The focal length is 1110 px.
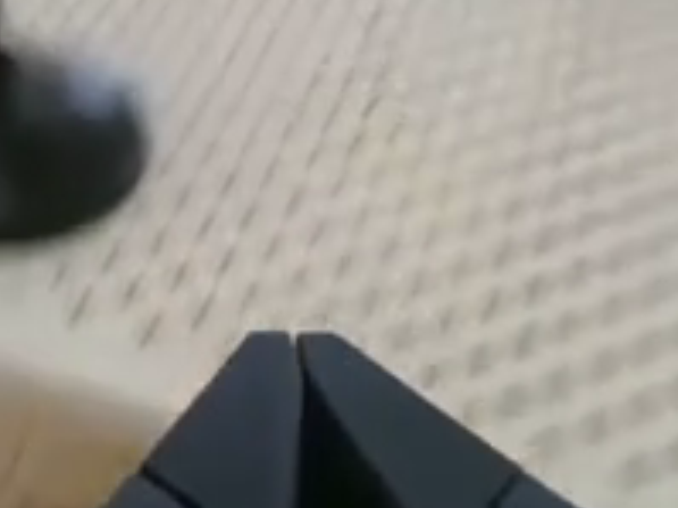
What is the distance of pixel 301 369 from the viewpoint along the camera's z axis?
9.6 cm

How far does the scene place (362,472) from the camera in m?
0.08

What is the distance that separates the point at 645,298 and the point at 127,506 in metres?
0.20

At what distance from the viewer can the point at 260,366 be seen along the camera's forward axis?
9.7 centimetres

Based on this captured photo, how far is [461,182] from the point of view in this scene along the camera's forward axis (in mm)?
285

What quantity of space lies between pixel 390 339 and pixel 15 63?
0.11 m

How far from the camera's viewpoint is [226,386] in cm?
9.2

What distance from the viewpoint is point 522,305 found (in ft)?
0.83

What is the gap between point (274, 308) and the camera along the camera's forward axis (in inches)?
9.79

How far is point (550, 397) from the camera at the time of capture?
0.23 m

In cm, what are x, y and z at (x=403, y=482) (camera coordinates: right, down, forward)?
(0.4, 1.5, 7.5)

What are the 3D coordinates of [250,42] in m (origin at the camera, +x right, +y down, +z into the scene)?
(-0.027, -0.062, 0.321)

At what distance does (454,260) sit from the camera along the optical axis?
26.7 cm

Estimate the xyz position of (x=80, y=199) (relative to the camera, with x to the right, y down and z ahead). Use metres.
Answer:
(-0.060, -0.012, 0.248)
